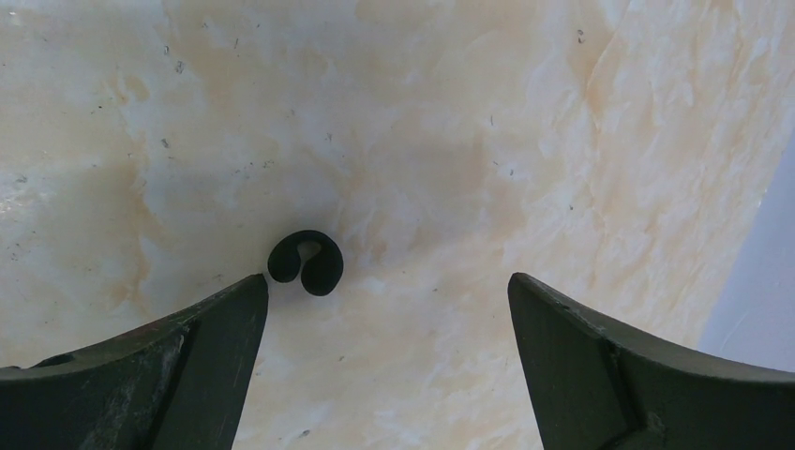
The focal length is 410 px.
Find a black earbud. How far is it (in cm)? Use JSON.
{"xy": [322, 274], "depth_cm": 16.0}
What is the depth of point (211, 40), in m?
0.11
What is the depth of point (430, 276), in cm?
19.2
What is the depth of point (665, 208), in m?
0.27
